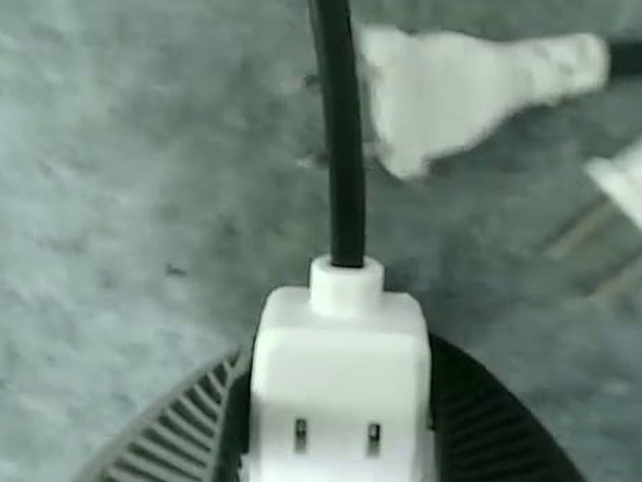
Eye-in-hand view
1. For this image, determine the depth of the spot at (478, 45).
9.6 cm
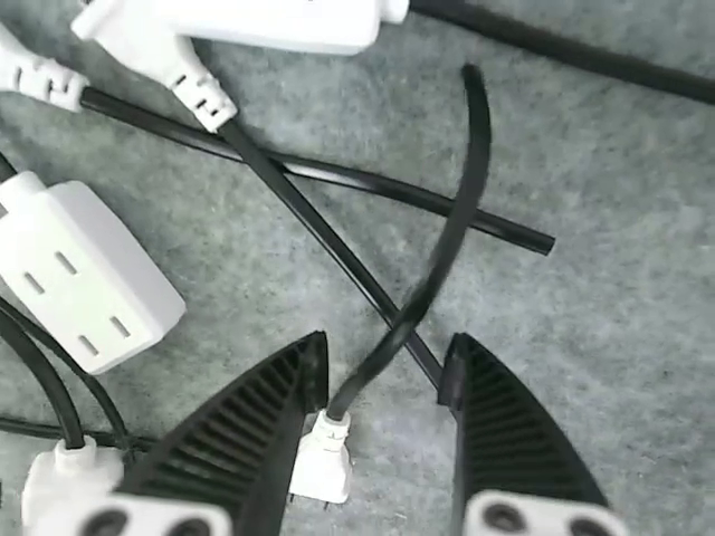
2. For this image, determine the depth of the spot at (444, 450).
17.8 cm
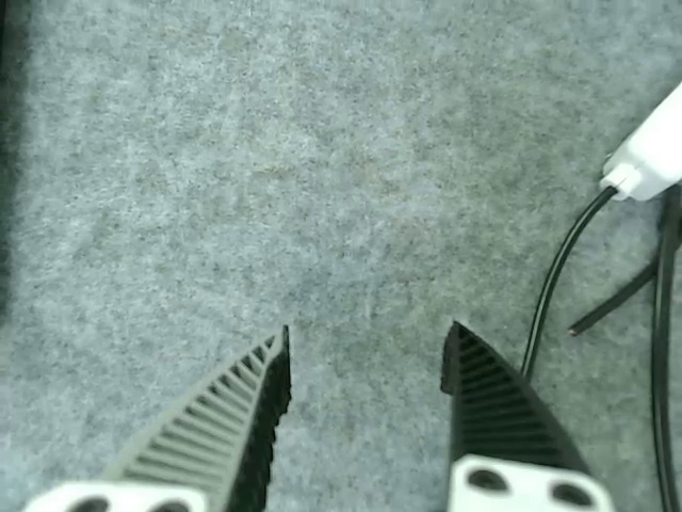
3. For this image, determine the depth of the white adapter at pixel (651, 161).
14.0 cm
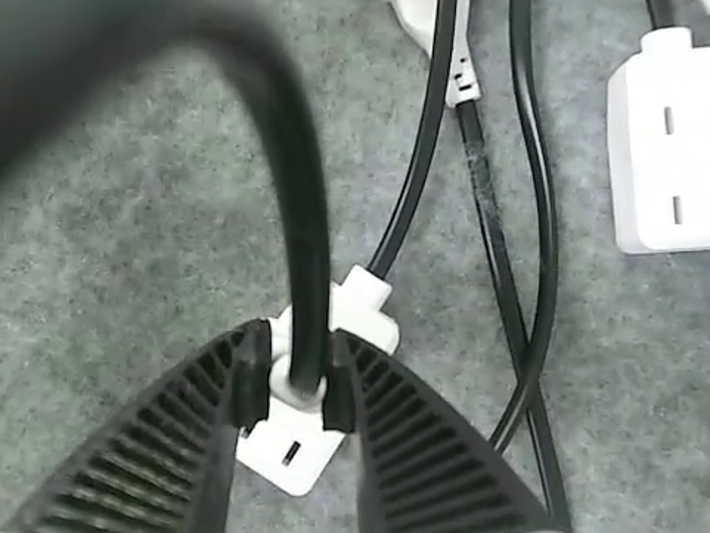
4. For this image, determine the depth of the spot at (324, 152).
20.3 cm
